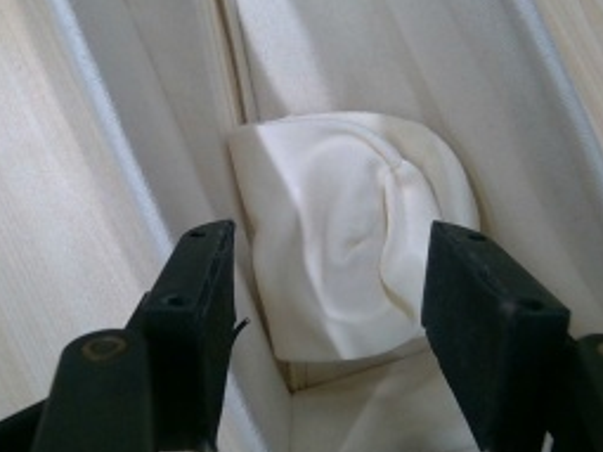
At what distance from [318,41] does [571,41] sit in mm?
110

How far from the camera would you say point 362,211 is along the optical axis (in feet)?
0.55

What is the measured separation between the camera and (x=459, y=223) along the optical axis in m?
0.18

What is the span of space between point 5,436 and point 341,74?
0.18m

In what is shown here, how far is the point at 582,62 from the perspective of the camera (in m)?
0.22

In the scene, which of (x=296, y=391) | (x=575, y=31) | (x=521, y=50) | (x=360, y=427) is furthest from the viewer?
(x=575, y=31)

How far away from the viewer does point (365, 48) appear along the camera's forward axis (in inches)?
8.36

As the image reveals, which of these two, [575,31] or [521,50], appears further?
[575,31]

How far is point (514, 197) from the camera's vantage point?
0.16m

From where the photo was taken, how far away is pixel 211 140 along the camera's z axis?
207 millimetres

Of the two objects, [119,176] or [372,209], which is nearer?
[372,209]

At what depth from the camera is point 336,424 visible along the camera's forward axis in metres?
0.16

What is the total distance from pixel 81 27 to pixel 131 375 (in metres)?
0.09

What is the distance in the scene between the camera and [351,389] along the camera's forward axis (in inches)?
7.31

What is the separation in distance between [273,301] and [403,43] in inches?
4.64

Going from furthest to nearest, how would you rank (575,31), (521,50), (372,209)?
(575,31), (372,209), (521,50)

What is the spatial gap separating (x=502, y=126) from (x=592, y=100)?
10.1cm

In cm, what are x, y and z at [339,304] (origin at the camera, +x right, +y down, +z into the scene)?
(1.2, 2.5, 16.6)

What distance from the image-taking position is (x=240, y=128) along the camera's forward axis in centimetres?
18.8

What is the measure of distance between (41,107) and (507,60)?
0.19 meters

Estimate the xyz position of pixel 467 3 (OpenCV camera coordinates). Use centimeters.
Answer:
(4.5, -6.1, 14.1)

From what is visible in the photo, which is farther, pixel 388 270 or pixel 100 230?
pixel 100 230

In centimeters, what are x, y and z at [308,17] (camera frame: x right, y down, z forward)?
(0.3, -8.6, 21.2)
